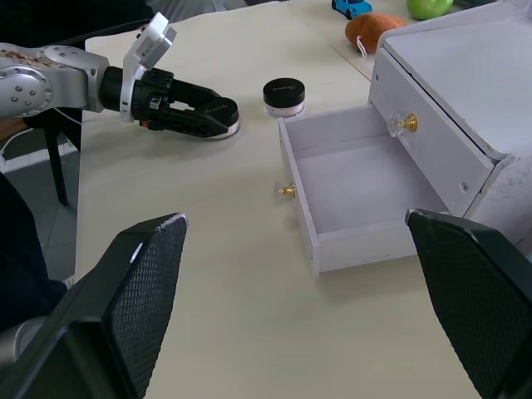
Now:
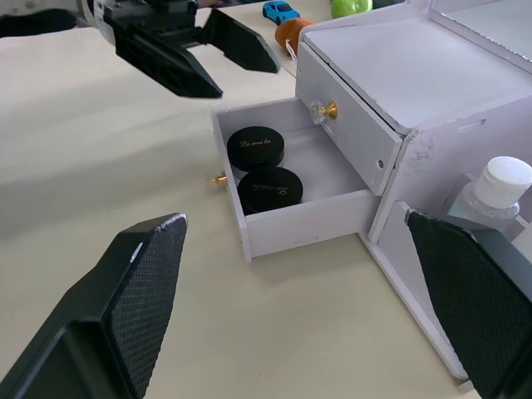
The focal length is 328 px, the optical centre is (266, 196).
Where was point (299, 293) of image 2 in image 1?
[365, 309]
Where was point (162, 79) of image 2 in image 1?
moved
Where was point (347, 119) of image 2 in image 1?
[429, 134]
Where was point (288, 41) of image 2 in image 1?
[359, 37]
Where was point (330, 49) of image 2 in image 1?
[413, 58]
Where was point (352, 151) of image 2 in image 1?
[431, 169]
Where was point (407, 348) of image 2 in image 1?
hidden
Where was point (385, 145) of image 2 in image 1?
[472, 168]
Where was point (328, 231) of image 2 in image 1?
[399, 248]
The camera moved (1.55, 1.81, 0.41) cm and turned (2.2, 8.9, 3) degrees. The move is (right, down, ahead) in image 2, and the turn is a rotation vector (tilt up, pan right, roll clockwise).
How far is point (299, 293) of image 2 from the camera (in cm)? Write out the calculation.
Match in image 1: (365, 309)
Lens distortion: small
Corrected for the turn = (365, 309) rotated by (-2.2, -8.9, -3) degrees = (318, 315)
Disparity in y = 315 − 293 = 22 px
Pixels from centre = 315 − 196 = 119 px
Depth = (focal length × move down − pixels from centre × move ahead) ÷ disparity = (328 × 1.81 − 119 × 0.41) ÷ 22 = (593.68 − 48.79) ÷ 22 = 544.89 ÷ 22 = 24.8 cm
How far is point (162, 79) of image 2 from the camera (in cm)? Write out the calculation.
Match in image 1: it moved, so can't triangulate
Depth by eye ≈ 22.6 cm
